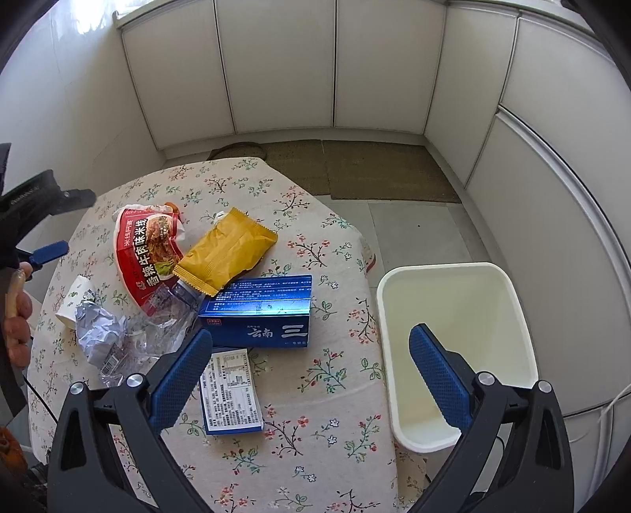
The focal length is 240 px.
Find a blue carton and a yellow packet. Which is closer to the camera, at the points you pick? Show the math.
Blue carton: pixel (259, 312), depth: about 20.7 cm
Yellow packet: pixel (237, 243), depth: about 27.0 cm
Comparison: 20.7 < 27.0
Closer: blue carton
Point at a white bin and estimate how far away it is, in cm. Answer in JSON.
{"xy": [469, 303], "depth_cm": 34.5}
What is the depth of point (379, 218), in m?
0.712
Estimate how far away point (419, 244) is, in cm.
66.2
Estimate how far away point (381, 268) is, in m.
0.613
